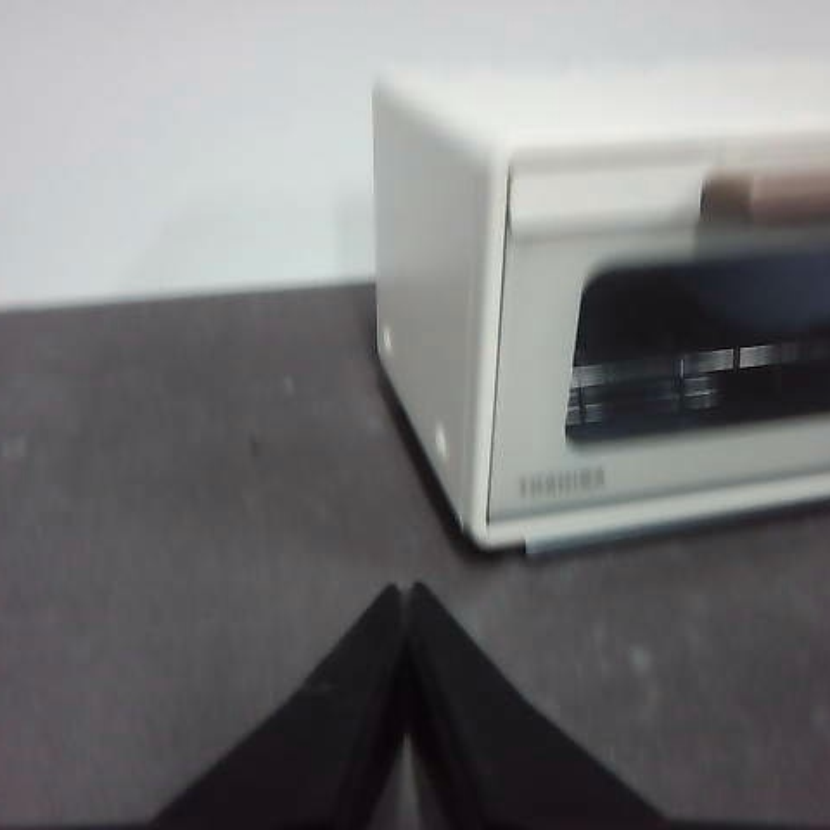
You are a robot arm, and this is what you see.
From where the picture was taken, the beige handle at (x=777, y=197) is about 27.0 centimeters away.
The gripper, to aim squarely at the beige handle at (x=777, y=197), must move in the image up.
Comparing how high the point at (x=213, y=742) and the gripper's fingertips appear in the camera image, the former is lower.
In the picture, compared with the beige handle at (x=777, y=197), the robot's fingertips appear lower.
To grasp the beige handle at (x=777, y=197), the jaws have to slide right.
